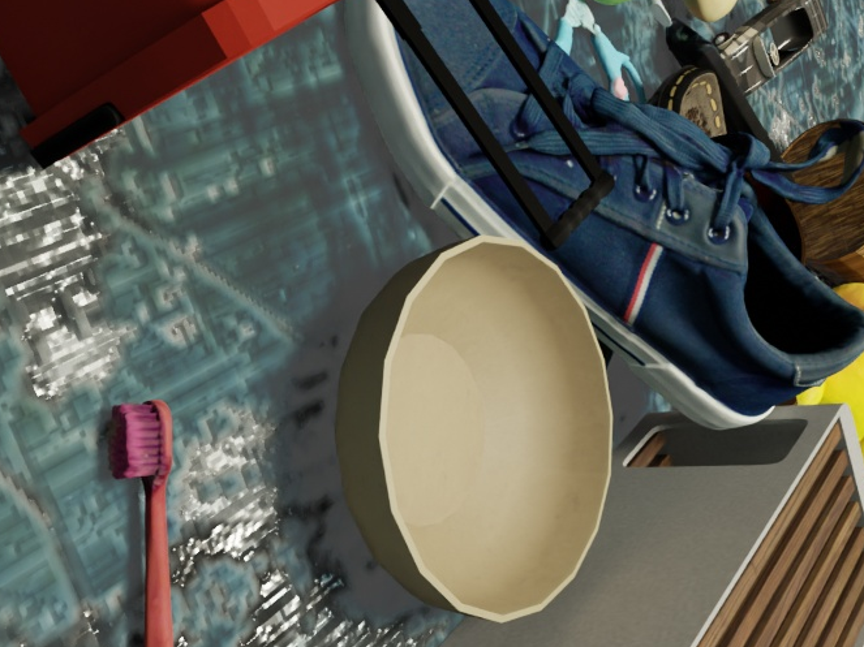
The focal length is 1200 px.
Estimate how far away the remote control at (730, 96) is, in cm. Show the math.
Edge pixels: (677, 21), (775, 159)
Actual size across the view ≈ 10.6 cm
Size in the image = √((775 − 677)² + (159 − 21)²) = 169 px
Distance from the camera = focal length × actual size / size in the image = 1200 × 10.6 / 169 = 75.3 cm
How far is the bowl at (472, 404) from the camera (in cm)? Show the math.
Edge pixels: (477, 236), (479, 619)
Actual size across the view ≈ 15.7 cm
Size in the image = √((479 − 477)² + (619 − 236)²) = 383 px
Distance from the camera = focal length × actual size / size in the image = 1200 × 15.7 / 383 = 49.2 cm
